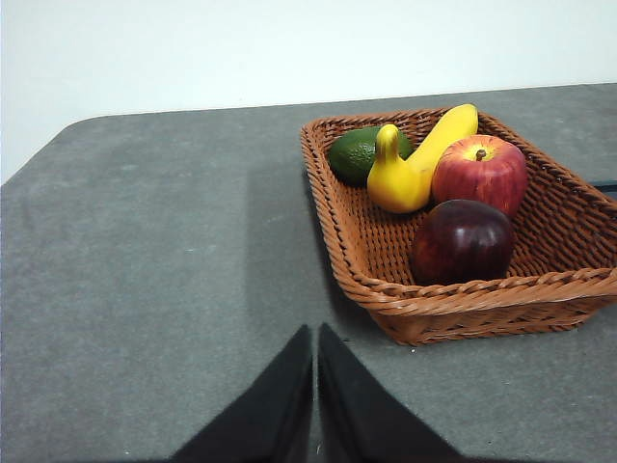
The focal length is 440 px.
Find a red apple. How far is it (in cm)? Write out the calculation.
Location: (481, 173)
Edges: (438, 163), (527, 181)
Size in pixels = √((527 − 438)² + (181 − 163)²) = 91 px
Actual size ≈ 6.6 cm
Depth = focal length × actual size ÷ size in pixels = 440 × 6.6 ÷ 91 = 31.9 cm
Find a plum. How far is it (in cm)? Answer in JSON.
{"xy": [463, 242], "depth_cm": 26.5}
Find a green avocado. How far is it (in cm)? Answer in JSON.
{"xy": [357, 155], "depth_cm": 41.3}
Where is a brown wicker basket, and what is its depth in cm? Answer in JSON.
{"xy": [386, 290], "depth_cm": 22.4}
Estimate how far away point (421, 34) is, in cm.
67.8
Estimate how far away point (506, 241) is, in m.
0.270
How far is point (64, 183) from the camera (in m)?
0.490
